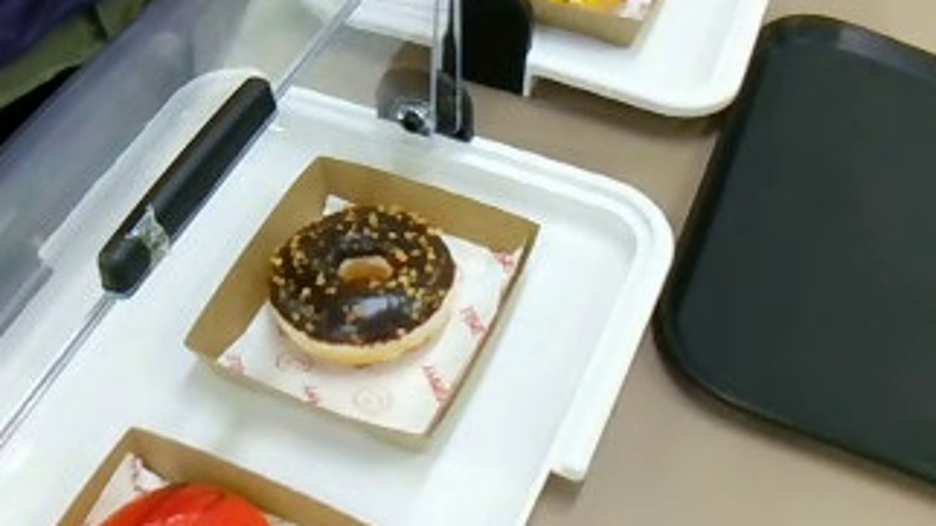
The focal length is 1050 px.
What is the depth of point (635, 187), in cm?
59.1
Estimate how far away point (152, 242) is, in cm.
31.0
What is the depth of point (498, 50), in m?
0.613
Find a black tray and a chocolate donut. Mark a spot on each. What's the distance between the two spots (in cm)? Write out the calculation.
Black tray: pixel (885, 289), depth ≈ 53.9 cm
Chocolate donut: pixel (361, 280), depth ≈ 51.5 cm
Offset across the image ≈ 29.5 cm
Depth offset = 53.9 - 51.5 = 2.4 cm
Straight-line distance = √(offset across the image² + depth offset²) = √(29.5² + 2.4²) = 29.6 cm
